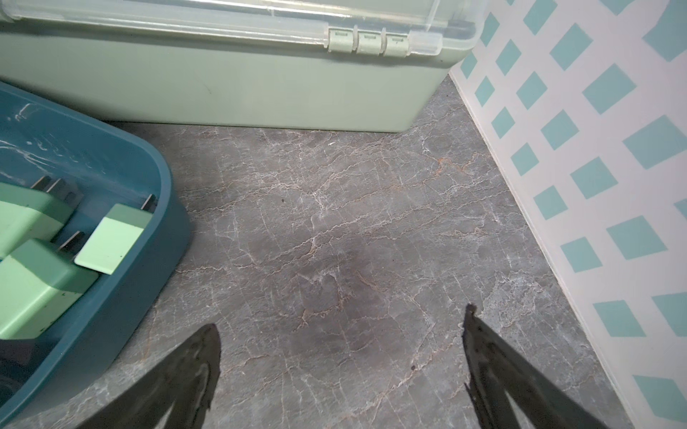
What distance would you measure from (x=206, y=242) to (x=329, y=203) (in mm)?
112

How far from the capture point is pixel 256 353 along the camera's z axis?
0.17 metres

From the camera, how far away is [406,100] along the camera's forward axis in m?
0.23

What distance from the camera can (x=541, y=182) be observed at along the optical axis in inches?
11.58

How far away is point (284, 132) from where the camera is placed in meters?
0.27

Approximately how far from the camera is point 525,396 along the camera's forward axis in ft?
0.20

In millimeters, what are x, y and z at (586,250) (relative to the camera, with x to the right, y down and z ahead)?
(264, 40, 255)

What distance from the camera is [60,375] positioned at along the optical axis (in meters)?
0.12

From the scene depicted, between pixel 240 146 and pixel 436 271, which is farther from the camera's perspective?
pixel 240 146

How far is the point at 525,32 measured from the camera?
293mm

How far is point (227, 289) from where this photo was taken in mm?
190

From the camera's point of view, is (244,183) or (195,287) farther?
(244,183)

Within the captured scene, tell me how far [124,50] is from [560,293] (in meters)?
0.41

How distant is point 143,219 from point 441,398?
0.839ft

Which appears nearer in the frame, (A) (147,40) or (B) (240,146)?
(A) (147,40)

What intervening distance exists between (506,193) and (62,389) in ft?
1.24

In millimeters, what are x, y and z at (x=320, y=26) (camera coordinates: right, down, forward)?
(-12, -115, 161)

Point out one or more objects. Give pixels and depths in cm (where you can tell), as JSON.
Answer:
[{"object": "blue tray", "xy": [169, 192], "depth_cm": 15.1}, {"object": "green plugs", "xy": [37, 282]}, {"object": "table", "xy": [334, 222], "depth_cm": 22.6}]
